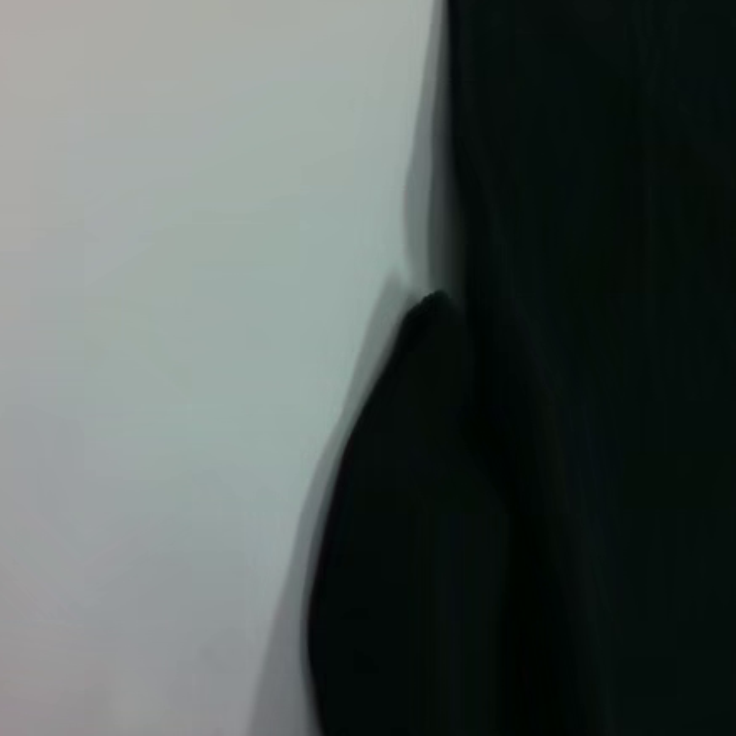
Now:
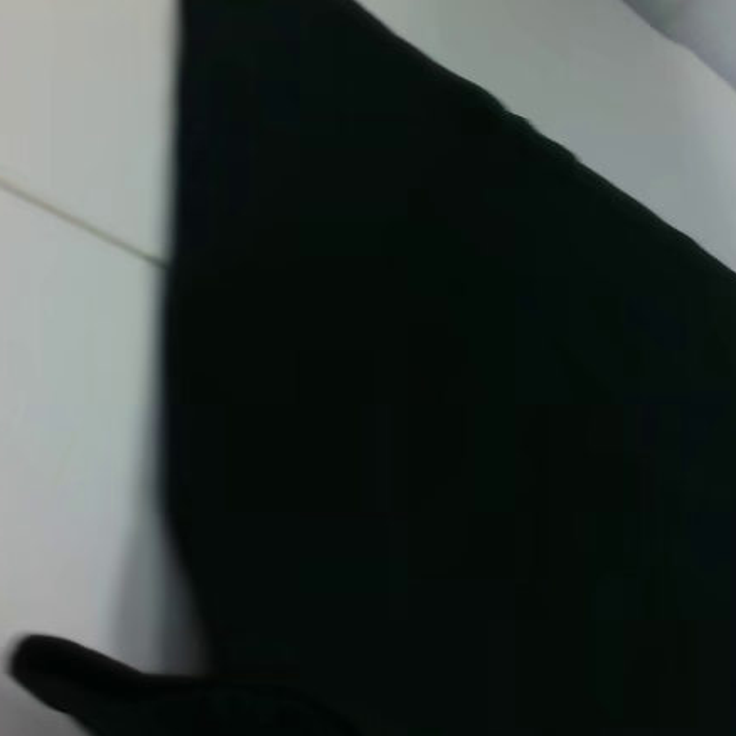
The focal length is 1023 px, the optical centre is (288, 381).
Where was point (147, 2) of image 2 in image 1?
out of view
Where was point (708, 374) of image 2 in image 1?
out of view
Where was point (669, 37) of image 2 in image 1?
out of view
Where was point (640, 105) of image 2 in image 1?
out of view
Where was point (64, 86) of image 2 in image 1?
out of view
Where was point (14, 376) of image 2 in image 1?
out of view
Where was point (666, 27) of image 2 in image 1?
out of view
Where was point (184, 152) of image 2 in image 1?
out of view
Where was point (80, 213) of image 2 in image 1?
out of view
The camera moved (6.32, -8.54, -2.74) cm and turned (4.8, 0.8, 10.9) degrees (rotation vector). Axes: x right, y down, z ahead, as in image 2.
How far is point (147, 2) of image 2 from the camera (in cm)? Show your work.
Same point in image 1: out of view, so can't triangulate
Estimated depth ≈ 43.6 cm
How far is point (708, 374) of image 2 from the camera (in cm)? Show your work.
Same point in image 1: out of view, so can't triangulate
Estimated depth ≈ 62.4 cm
